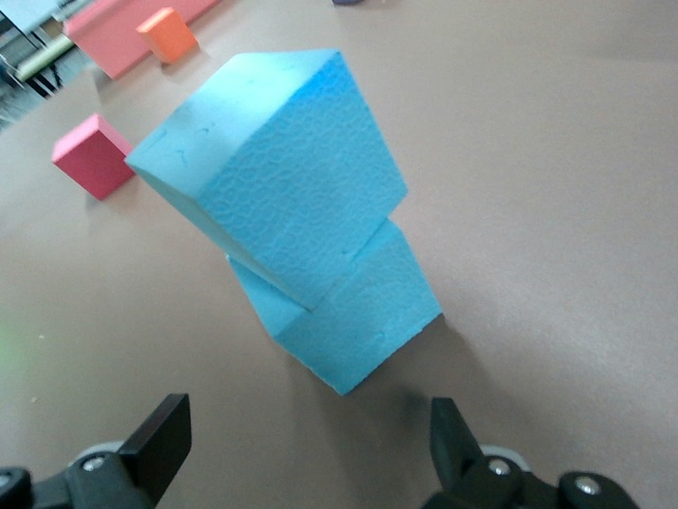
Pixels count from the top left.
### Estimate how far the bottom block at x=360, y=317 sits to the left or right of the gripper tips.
1.8 centimeters to the right

